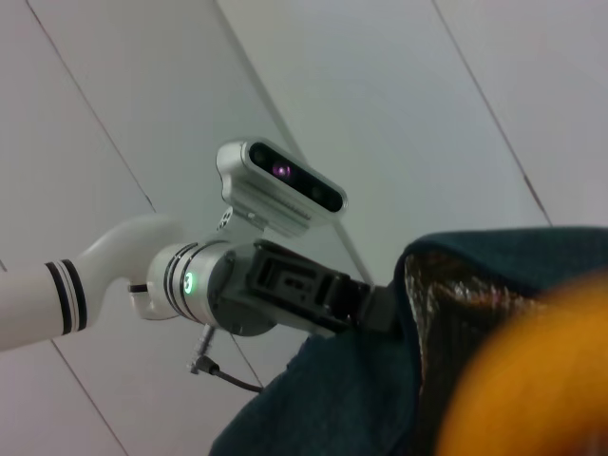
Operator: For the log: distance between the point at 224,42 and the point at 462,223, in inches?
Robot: ~30.1in
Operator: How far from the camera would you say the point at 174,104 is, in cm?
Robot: ~128.0cm
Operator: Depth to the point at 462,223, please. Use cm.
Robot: ~76.4cm
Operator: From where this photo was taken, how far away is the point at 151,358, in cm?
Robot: ~131.9cm
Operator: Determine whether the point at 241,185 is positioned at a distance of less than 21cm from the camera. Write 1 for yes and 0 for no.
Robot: 0
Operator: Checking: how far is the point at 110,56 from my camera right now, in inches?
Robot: ~49.3in
